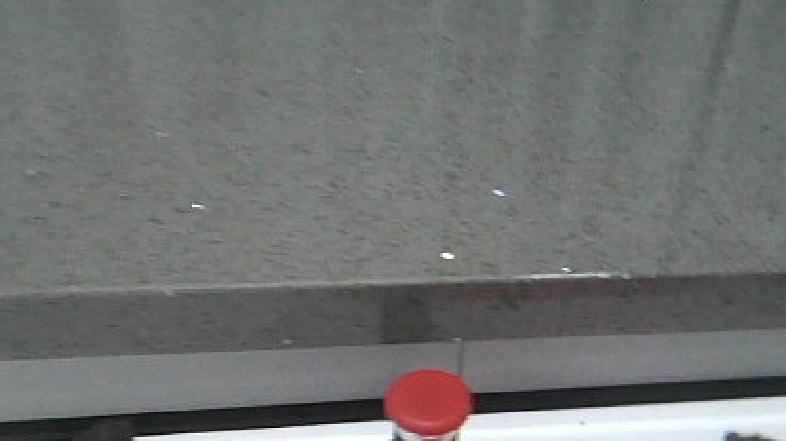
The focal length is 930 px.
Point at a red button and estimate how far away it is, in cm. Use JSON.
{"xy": [429, 403], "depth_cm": 40.9}
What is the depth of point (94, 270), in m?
0.44
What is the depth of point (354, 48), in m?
0.68
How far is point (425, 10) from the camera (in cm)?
75.7
